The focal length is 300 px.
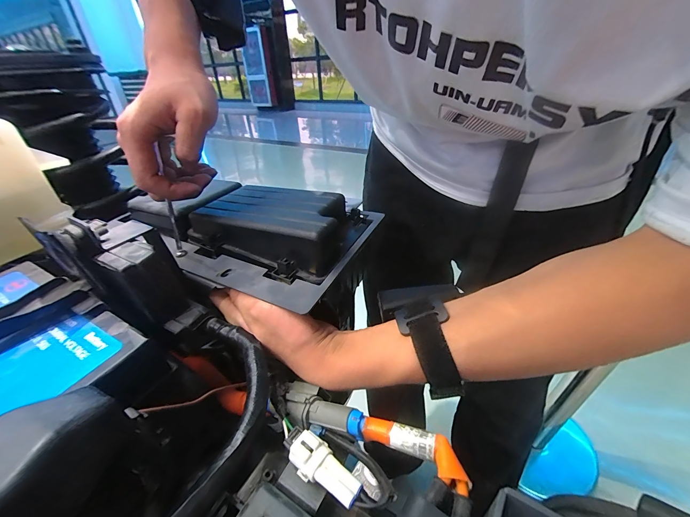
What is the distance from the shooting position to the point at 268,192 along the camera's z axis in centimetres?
32.1

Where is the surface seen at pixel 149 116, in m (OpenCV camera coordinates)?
(-0.152, -0.111, 0.230)

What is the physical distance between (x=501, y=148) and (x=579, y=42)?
209 mm

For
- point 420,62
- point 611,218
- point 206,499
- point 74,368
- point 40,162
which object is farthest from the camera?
point 611,218

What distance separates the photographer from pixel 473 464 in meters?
0.514

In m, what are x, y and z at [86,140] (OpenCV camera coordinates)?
(-0.350, -0.159, 0.400)

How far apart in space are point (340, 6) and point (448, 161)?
0.213 metres

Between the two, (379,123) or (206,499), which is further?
(379,123)

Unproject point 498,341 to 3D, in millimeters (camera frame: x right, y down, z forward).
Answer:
(91, 49, 175)

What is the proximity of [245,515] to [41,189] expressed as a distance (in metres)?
0.338

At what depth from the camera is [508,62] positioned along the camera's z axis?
0.187 meters

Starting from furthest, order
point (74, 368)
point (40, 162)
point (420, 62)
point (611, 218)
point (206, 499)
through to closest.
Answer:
point (611, 218) > point (40, 162) > point (420, 62) > point (74, 368) > point (206, 499)

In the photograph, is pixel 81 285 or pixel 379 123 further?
pixel 379 123

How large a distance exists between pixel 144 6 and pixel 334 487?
0.392 meters

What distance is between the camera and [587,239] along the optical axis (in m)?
0.380

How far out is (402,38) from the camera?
8.02 inches

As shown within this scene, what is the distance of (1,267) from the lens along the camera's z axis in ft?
0.898

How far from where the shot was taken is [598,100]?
0.157 meters

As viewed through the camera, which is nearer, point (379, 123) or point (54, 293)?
point (54, 293)

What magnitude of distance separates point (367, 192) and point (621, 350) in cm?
38.9

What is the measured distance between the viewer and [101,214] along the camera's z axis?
0.403m

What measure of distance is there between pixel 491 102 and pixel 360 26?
111mm

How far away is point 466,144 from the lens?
0.352m
